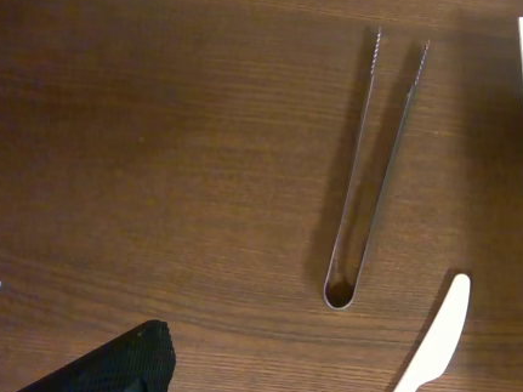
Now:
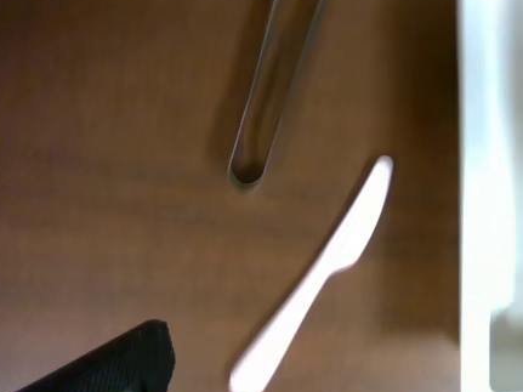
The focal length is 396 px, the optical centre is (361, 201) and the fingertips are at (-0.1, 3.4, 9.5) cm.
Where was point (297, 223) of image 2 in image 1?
[386, 336]
